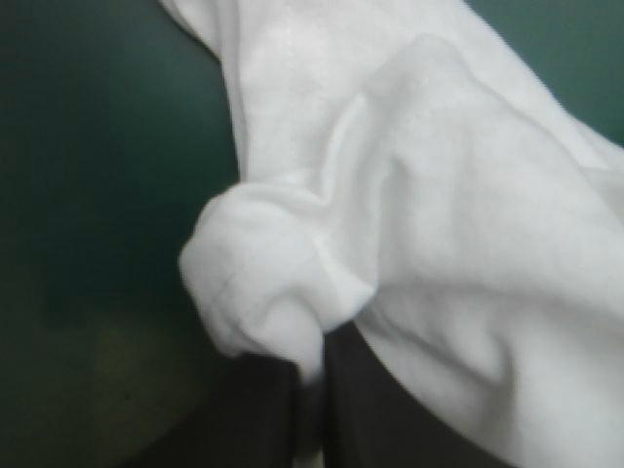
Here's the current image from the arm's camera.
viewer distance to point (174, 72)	0.114 metres
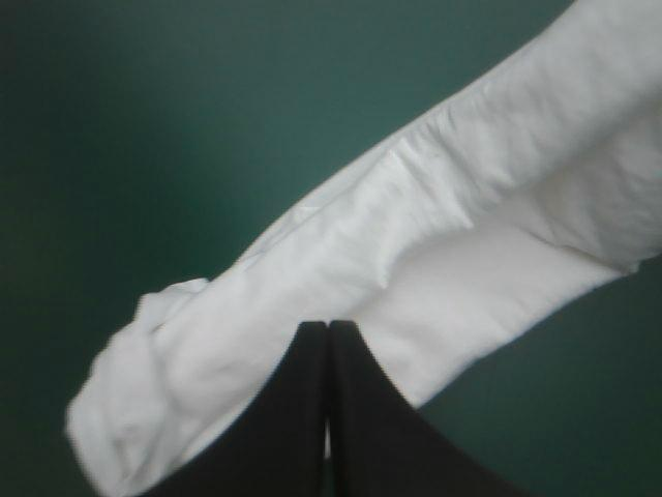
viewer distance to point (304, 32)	0.297 metres
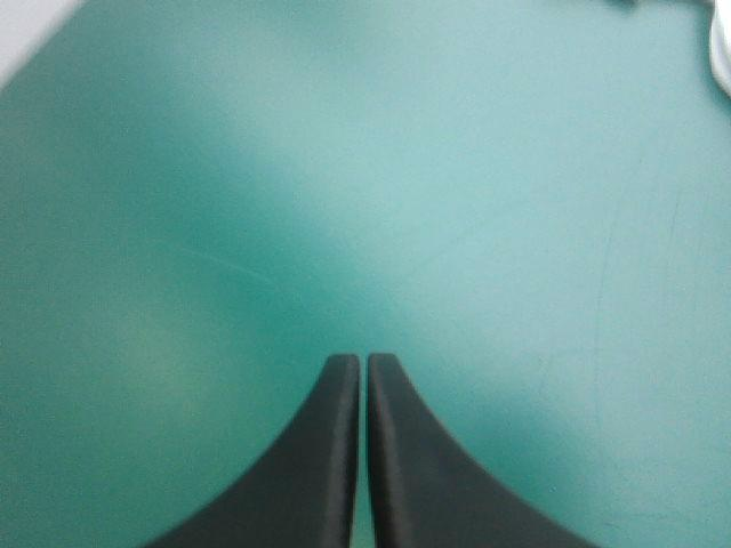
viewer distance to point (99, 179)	0.466 metres
